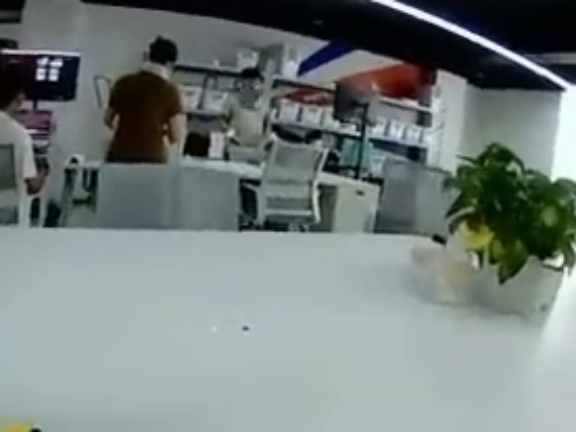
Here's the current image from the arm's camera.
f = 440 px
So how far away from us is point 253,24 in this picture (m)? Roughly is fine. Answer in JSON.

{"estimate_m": 5.9}

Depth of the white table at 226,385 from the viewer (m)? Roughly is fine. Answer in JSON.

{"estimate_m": 0.5}

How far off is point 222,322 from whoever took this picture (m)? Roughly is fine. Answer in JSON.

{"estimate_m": 0.7}

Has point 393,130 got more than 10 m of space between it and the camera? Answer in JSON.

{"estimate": false}

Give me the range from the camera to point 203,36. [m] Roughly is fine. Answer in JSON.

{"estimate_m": 5.6}

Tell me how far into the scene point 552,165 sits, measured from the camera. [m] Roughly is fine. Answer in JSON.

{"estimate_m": 5.3}

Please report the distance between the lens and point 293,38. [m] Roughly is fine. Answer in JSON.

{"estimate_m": 6.2}

